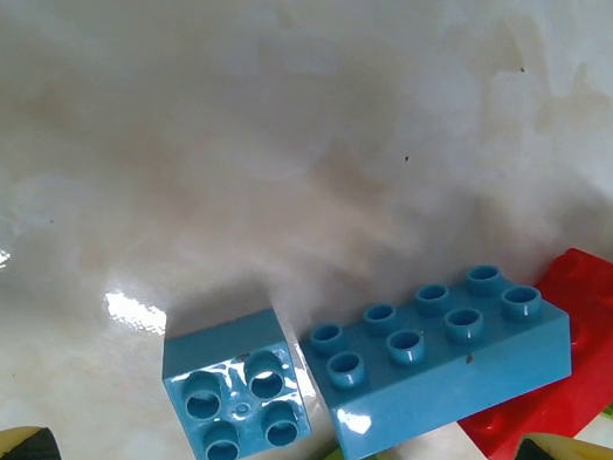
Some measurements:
- What's the distance from my viewpoint to the long blue lego at x=429, y=362?
- 4.4 in
- Compute the real length of the long blue lego at x=429, y=362.
- 2.5 in
- How far is it from the red lego at x=611, y=303 over to the long blue lego at x=429, y=362?
- 2.2 in
- Set the gripper width for the long blue lego at x=429, y=362: how wide is it?
- 1.4 in
